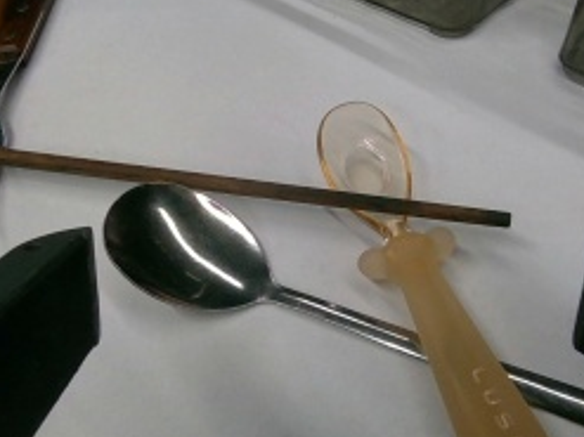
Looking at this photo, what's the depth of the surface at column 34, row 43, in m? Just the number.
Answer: 0.247
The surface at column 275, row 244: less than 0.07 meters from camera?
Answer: no
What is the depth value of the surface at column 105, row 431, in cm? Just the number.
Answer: 13.0
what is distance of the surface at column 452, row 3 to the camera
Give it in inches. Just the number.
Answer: 7.8
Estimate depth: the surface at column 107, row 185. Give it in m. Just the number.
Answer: 0.183
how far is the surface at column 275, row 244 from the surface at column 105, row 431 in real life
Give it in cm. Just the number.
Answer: 6.8
